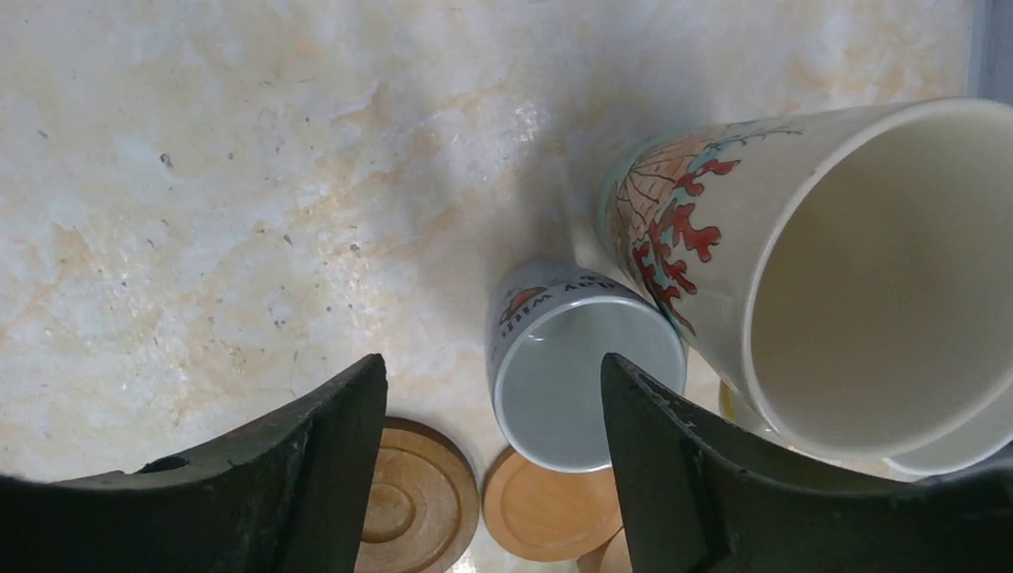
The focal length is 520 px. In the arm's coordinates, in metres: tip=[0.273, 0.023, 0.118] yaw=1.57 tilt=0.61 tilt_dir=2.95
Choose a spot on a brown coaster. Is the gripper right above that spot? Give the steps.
Brown coaster: at (423, 494)
Spot straight below the gripper: (466, 274)
Offset right in the picture ≈ -0.025 m
Offset up in the picture ≈ -0.121 m
Picture right, in the arm's axes = (cos(yaw), sin(yaw)) = (cos(1.57), sin(1.57)) = (0.001, 1.000)
Picture up, in the arm's axes = (-sin(yaw), cos(yaw)) = (-1.000, 0.001)
Move = offset right * picture right + offset up * picture up = -0.025 * (0.001, 1.000) + (-0.121) * (-1.000, 0.001) = (0.121, -0.025) m
New position = tip + move = (0.273, 0.023) + (0.121, -0.025) = (0.394, -0.002) m
Distance to move = sqrt(0.121^2 + (-0.025)^2) = 0.124 m
Lined up (within 0.02 m)? 0.124 >= 0.02, so no
